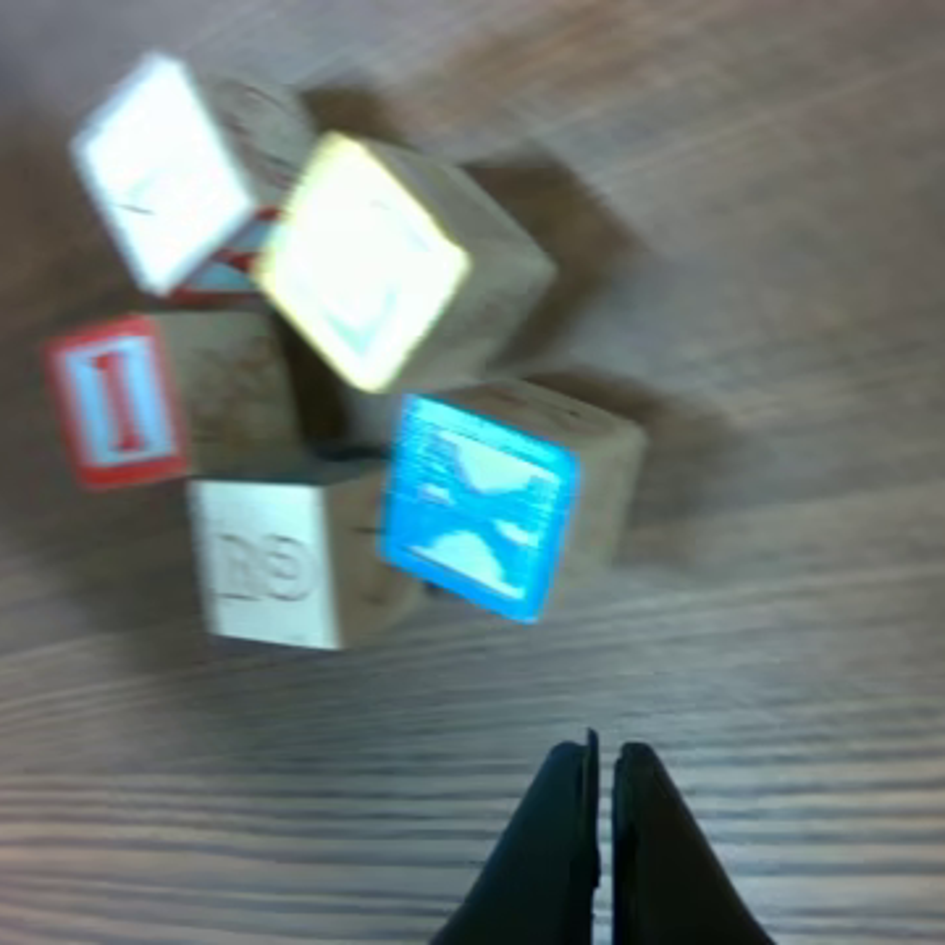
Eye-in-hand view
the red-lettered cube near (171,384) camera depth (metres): 0.15
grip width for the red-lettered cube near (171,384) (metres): 0.03
